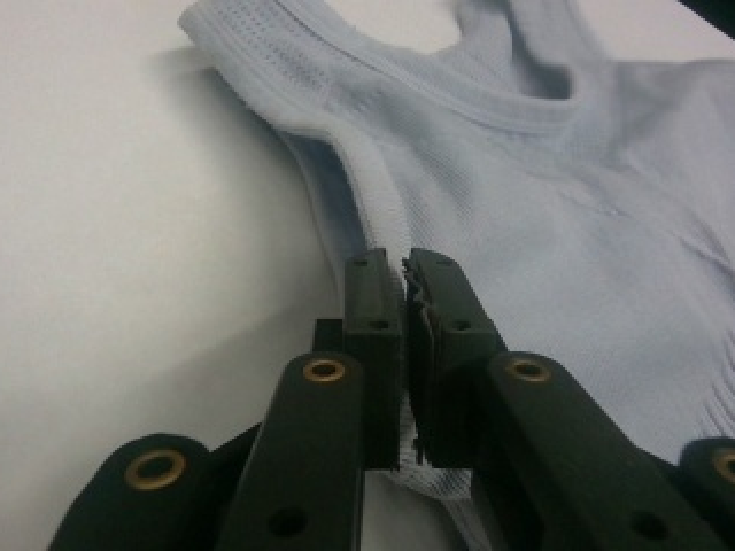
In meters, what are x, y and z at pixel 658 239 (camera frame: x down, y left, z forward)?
(-0.016, -0.127, 0.221)

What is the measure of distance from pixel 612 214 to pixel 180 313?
18.4cm

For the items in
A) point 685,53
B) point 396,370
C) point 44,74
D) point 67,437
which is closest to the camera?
point 396,370

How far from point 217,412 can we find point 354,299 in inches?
2.87

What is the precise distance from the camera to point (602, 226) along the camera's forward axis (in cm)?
21.7

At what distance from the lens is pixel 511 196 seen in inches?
7.96

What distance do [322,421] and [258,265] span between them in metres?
0.11

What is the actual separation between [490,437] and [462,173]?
0.466 ft

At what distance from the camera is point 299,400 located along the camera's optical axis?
67 mm

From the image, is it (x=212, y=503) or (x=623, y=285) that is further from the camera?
(x=623, y=285)

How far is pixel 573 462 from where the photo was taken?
0.185 feet

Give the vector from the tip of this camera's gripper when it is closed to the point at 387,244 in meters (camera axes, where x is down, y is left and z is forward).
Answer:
(-0.016, 0.001, 0.024)

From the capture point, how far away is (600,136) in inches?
9.90

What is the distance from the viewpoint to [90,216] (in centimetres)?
16.3

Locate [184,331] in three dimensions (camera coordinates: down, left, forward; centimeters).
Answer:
(1.7, 5.6, 15.1)

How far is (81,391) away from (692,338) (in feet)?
0.70

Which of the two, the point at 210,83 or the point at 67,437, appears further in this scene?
the point at 210,83

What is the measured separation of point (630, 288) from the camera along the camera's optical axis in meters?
0.20

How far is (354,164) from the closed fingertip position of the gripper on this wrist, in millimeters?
62

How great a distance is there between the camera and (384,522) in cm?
13.6

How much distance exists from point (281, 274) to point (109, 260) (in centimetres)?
5.5

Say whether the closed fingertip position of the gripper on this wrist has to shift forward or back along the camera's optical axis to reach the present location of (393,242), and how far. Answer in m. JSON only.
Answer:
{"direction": "forward", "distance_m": 0.027}

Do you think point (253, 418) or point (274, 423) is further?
point (253, 418)

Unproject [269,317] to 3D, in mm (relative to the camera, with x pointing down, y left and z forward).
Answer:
(14, 32, 161)

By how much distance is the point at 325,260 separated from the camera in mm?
179

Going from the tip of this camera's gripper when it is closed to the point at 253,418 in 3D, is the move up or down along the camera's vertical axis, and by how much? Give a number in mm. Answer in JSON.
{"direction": "down", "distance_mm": 34}

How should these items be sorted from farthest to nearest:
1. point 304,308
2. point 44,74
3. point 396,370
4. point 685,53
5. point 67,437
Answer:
point 685,53 → point 44,74 → point 304,308 → point 67,437 → point 396,370
